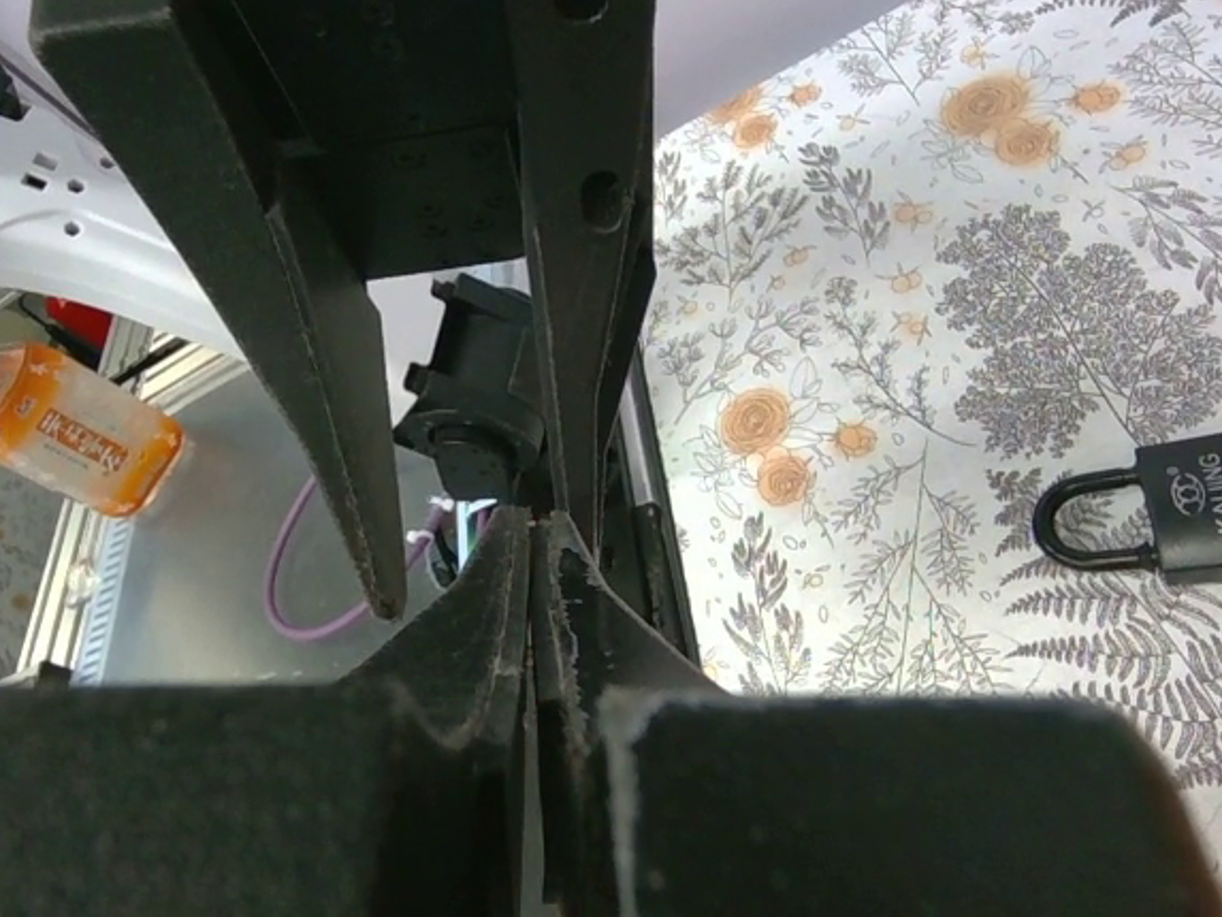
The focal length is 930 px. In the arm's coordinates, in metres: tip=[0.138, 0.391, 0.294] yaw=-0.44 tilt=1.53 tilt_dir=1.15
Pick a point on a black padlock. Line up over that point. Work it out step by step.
Black padlock: at (1210, 502)
Where the gripper would land: (953, 855)
Offset right in the picture ≈ 0.122 m
Offset up in the picture ≈ 0.098 m
Picture right, in the arm's axes = (cos(yaw), sin(yaw)) = (cos(-0.44), sin(-0.44)) = (0.905, -0.426)
Picture up, in the arm's axes = (-sin(yaw), cos(yaw)) = (0.426, 0.905)
Move = offset right × picture right + offset up × picture up = 0.122 × (0.905, -0.426) + 0.098 × (0.426, 0.905) = (0.152, 0.037) m
Target = tip + move = (0.138, 0.391) + (0.152, 0.037) = (0.290, 0.428) m
Distance to move = √(0.152² + 0.037²) = 0.156 m
Lined up before the move (within 0.02 m)? 0.156 ≥ 0.02, so no
